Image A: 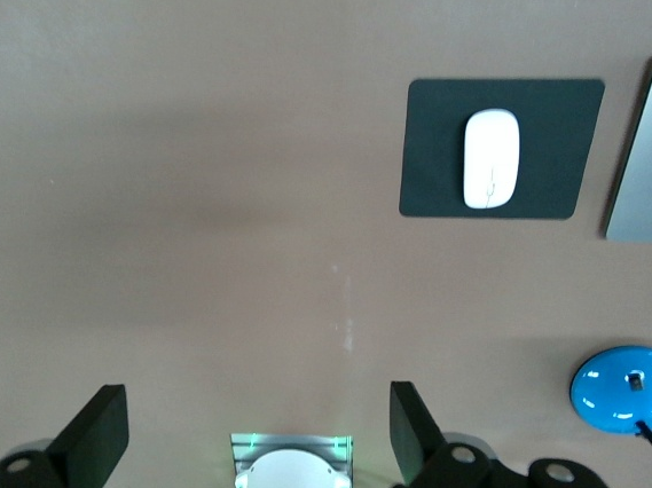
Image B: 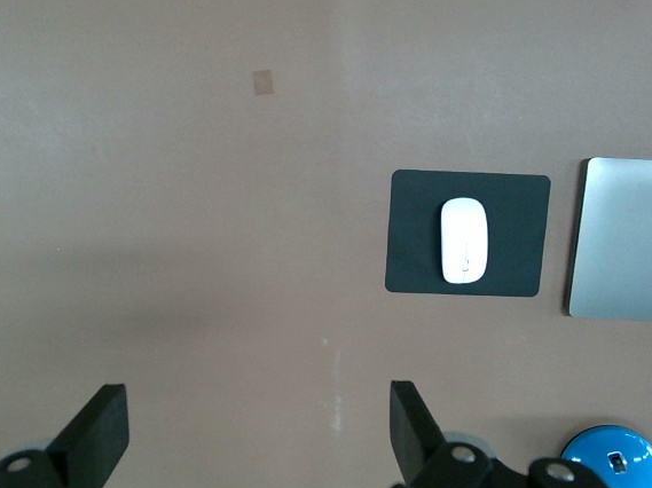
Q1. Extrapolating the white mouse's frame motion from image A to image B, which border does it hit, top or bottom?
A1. bottom

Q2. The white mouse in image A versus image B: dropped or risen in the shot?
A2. risen

